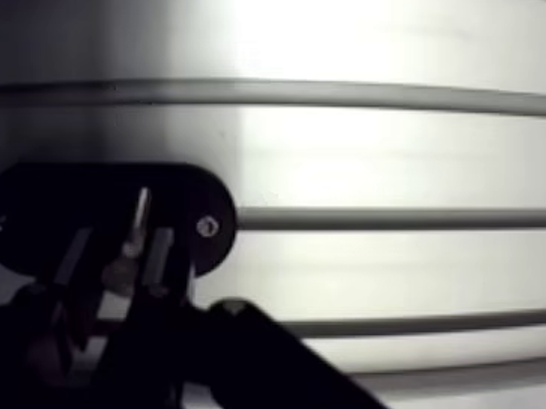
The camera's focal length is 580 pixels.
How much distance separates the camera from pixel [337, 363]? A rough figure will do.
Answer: 25 centimetres.
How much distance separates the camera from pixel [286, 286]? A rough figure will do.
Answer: 24 centimetres.
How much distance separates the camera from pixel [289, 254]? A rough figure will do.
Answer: 23 centimetres.
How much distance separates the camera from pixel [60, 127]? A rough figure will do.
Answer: 21 centimetres.
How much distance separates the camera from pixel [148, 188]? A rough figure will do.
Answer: 21 centimetres.
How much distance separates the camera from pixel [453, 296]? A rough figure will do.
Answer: 25 centimetres.
